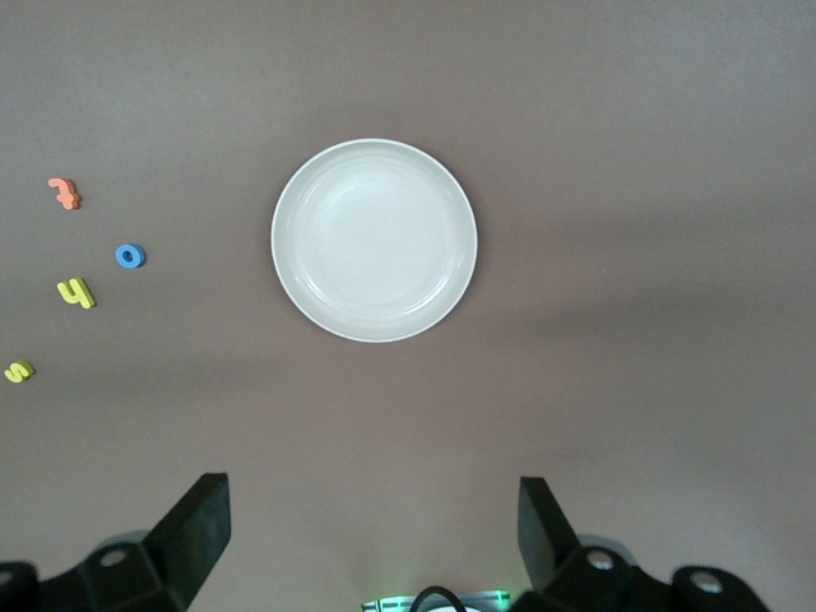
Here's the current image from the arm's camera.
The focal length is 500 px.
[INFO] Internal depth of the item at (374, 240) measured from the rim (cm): 1.5 cm
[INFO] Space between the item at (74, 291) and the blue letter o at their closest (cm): 4.6 cm
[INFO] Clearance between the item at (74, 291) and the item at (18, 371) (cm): 9.7 cm
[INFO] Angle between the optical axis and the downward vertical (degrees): 19°
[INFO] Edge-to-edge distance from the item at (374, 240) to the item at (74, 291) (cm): 20.7 cm
